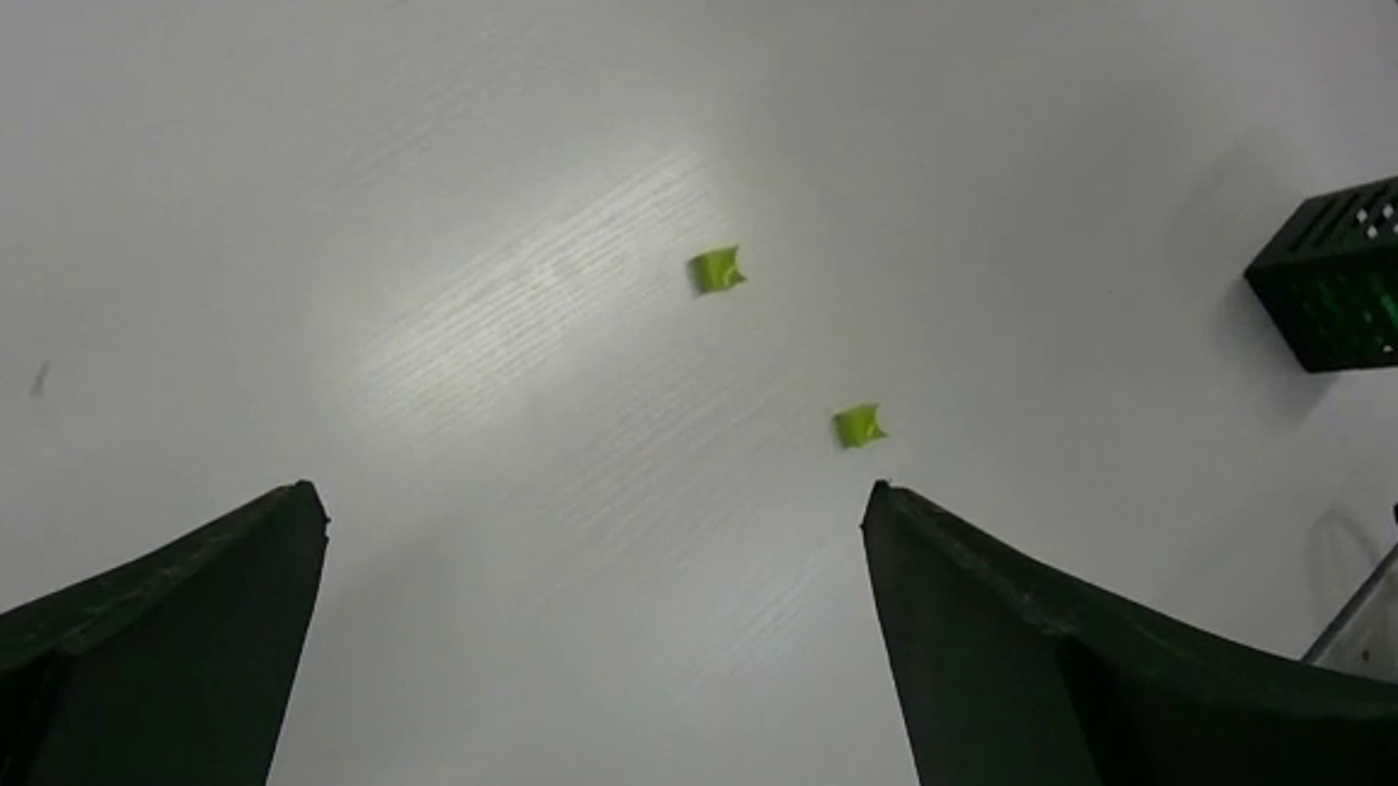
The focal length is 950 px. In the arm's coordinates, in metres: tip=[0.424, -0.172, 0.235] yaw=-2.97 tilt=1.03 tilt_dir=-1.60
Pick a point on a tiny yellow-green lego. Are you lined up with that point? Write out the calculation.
Tiny yellow-green lego: pixel (857, 426)
Where the gripper would land if it went straight down: (427, 511)
Offset right in the picture ~ 0.188 m
Offset up in the picture ~ 0.035 m
Picture right, in the arm's axes = (cos(yaw), sin(yaw)) = (cos(-2.97), sin(-2.97)) = (-0.985, -0.171)
Picture up, in the arm's axes = (-sin(yaw), cos(yaw)) = (0.171, -0.985)
Move = offset right * picture right + offset up * picture up = 0.188 * (-0.985, -0.171) + 0.035 * (0.171, -0.985) = (-0.179, -0.067) m
Goal = tip + move = (0.424, -0.172) + (-0.179, -0.067) = (0.245, -0.239) m
Distance to move = sqrt((-0.179)**2 + (-0.067)**2) = 0.191 m
Lined up (within 0.02 m)? 0.191 >= 0.02, so no
